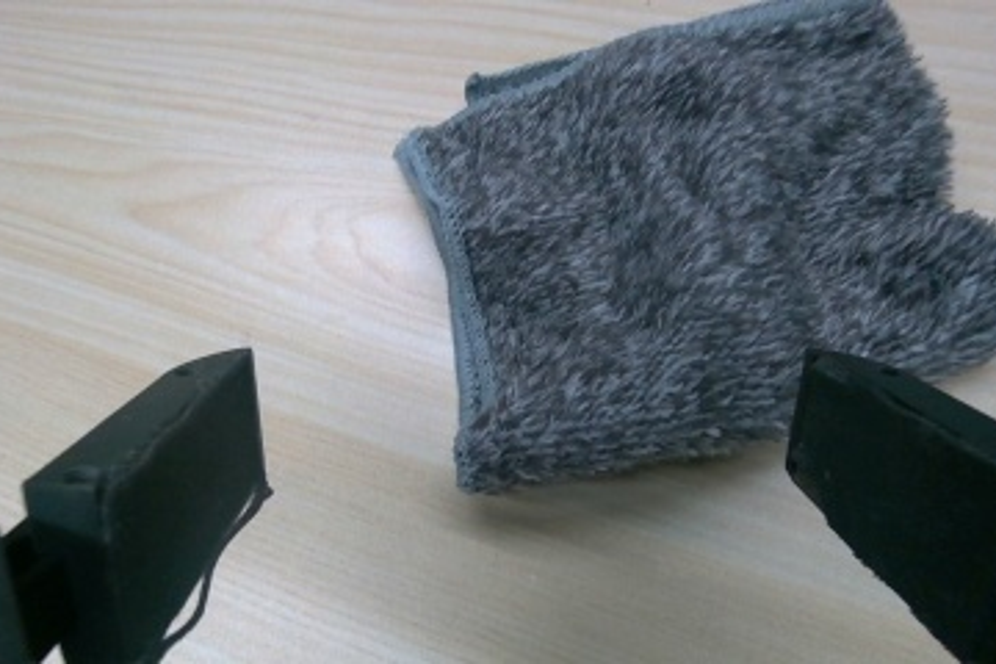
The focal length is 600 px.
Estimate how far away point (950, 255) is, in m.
0.145
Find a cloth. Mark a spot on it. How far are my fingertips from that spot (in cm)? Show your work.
Where the fingertips would meet: at (519, 366), depth ≈ 11.2 cm
Cloth: at (690, 236), depth ≈ 14.9 cm
Ahead = object depth - fingertip depth = 14.9 - 11.2 = 3.7 cm
Right of the fingertips ≈ 4.5 cm
Down from the fingertips ≈ -3.0 cm
Straight-line distance = sqrt(ahead^2 + right^2 + down^2) = sqrt(3.7^2 + 4.5^2 + (-3.0)^2) = 6.6 cm
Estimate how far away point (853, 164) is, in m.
0.166
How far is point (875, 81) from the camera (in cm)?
17.0
